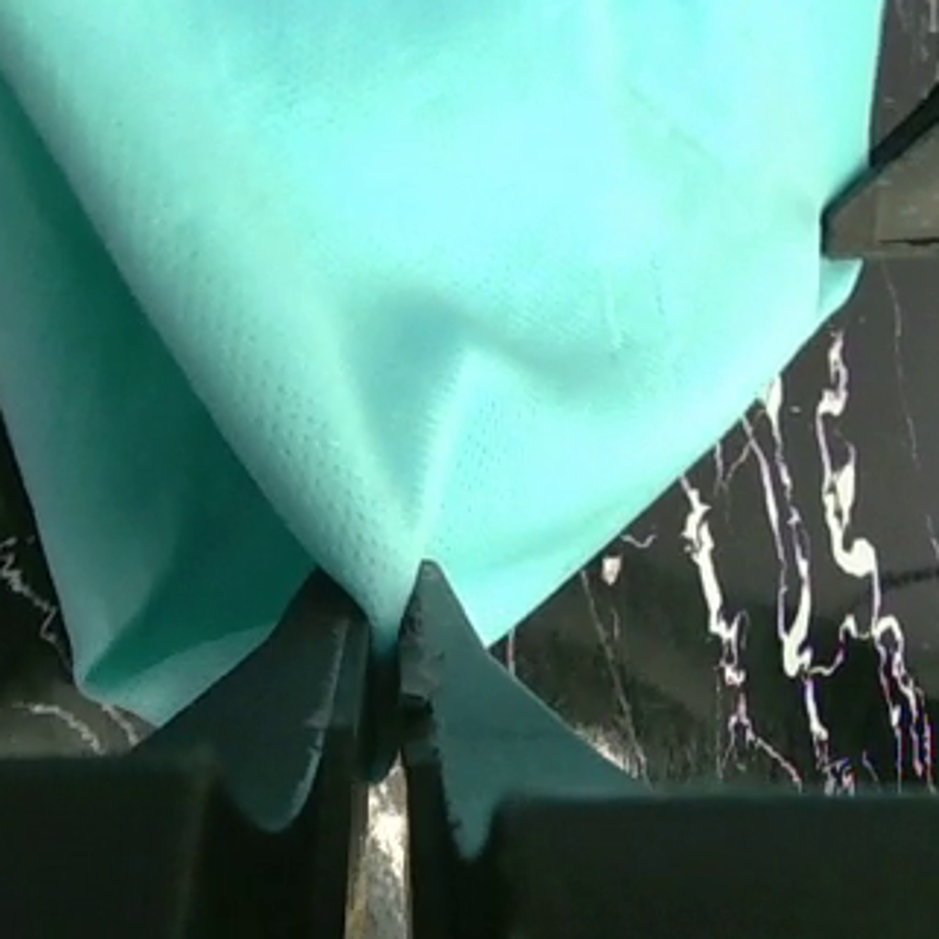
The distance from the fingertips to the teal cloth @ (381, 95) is eight centimetres.
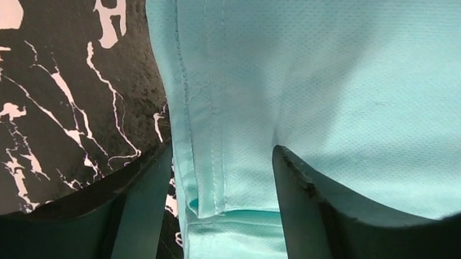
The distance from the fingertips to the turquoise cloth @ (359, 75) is seven centimetres.
